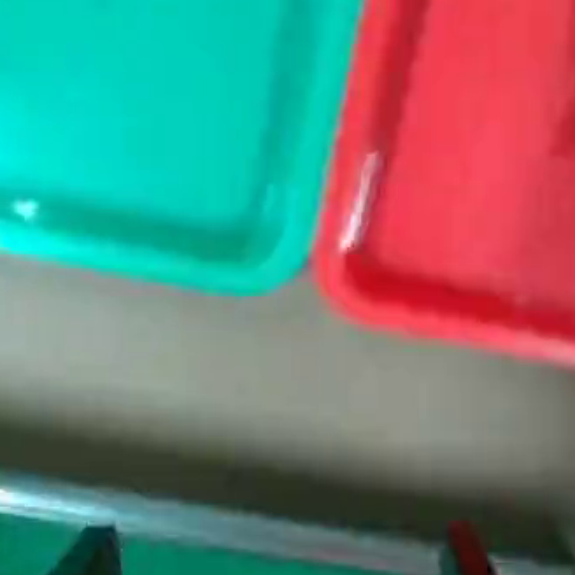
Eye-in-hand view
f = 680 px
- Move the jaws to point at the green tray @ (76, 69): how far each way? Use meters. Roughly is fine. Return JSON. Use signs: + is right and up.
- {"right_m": -0.11, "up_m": 0.15}
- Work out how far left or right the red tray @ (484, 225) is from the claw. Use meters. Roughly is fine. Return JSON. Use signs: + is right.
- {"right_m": 0.09}
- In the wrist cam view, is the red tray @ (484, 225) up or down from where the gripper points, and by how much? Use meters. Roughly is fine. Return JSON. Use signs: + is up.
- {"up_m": 0.07}
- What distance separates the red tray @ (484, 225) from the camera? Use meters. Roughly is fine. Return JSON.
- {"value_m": 0.35}
